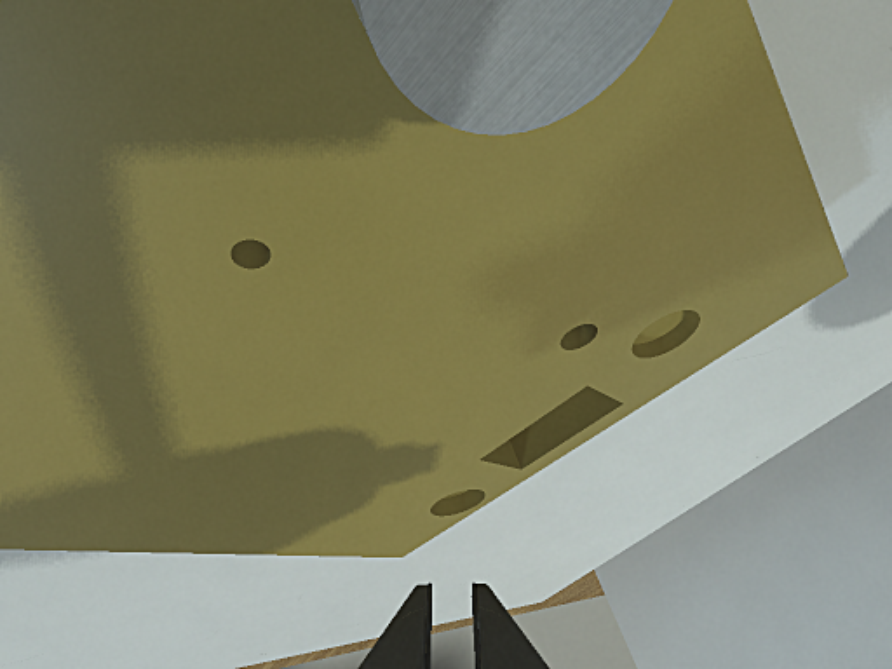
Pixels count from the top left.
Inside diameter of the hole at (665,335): 2.2 centimetres
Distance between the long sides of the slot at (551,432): 2.7 centimetres
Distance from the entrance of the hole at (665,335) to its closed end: 0.6 centimetres
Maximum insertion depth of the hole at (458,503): 0.8 centimetres
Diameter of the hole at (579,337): 1.1 centimetres
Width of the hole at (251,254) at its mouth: 0.7 centimetres
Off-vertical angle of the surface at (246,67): 90°
